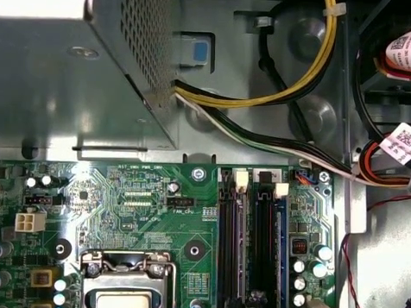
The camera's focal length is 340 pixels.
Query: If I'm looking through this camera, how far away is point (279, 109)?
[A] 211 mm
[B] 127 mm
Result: [A]
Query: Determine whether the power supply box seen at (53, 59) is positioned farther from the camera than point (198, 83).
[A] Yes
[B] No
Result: [B]
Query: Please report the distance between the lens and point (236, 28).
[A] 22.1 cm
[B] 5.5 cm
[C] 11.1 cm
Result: [A]
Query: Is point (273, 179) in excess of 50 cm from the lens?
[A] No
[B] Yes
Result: [A]
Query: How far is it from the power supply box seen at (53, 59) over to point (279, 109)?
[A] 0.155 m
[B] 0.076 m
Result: [A]
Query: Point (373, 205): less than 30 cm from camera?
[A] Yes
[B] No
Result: [A]
